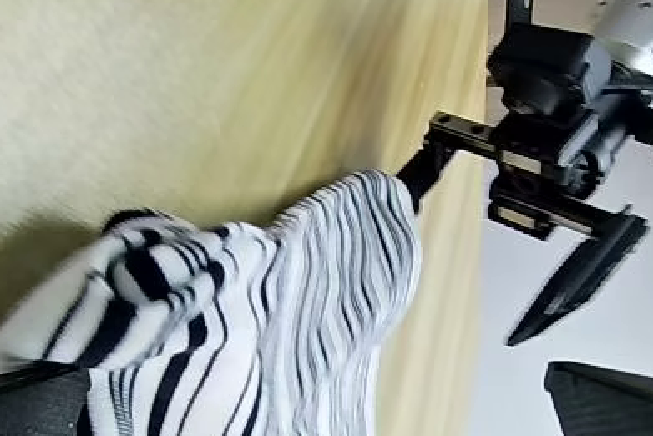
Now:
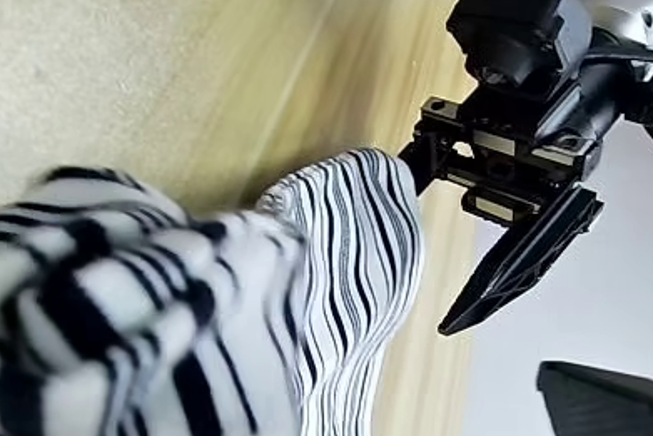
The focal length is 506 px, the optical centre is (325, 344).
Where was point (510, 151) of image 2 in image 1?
moved
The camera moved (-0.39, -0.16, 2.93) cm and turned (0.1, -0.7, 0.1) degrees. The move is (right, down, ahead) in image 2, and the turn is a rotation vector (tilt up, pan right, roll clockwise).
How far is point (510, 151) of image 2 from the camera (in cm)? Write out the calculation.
Match in image 1: it moved, so can't triangulate
Estimated depth: about 23.1 cm
